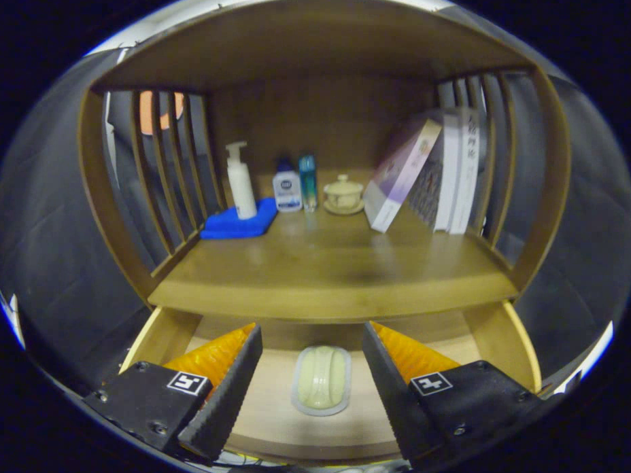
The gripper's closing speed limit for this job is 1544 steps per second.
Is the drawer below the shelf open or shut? open
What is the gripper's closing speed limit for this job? 1544 steps per second
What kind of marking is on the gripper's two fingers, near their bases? black and white square markers
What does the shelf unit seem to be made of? It seems to be made of wood.
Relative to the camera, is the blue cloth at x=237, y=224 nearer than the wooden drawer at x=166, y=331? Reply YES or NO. NO.
